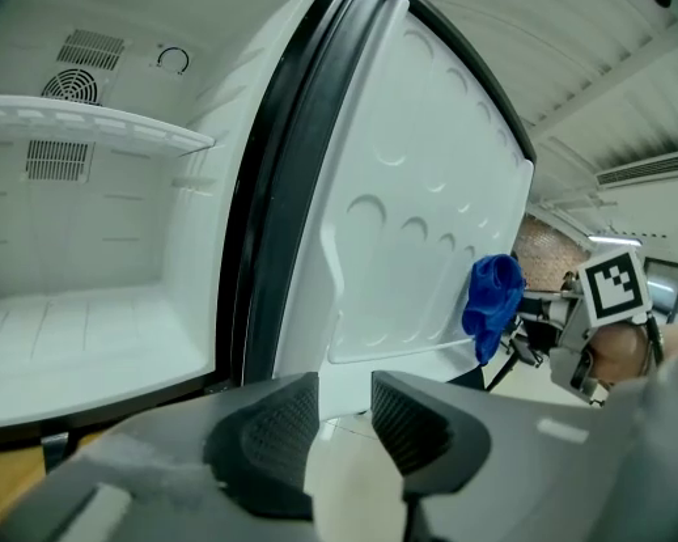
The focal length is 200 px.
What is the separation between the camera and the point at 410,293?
221 millimetres

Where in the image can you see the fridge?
(45, 286)

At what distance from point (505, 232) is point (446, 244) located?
7.00 inches

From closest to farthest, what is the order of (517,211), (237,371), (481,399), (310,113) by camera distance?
(481,399)
(310,113)
(237,371)
(517,211)

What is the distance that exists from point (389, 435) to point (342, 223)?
146 mm

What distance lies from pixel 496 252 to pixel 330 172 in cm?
32.7

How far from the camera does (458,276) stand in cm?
25.7

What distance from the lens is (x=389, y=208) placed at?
6.60 inches

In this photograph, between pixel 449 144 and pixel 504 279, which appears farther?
pixel 504 279

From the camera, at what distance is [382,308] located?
0.688 feet

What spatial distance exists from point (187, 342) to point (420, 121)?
332 millimetres

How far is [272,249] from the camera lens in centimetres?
12.8

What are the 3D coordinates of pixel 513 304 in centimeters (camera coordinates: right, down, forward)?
(23.4, 4.4, 21.2)

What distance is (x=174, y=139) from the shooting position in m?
0.126

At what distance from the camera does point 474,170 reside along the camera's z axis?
201mm

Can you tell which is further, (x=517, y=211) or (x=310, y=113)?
(x=517, y=211)

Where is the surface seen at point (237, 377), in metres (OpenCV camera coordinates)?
(-0.094, 0.099, 0.159)

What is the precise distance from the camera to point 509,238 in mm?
286
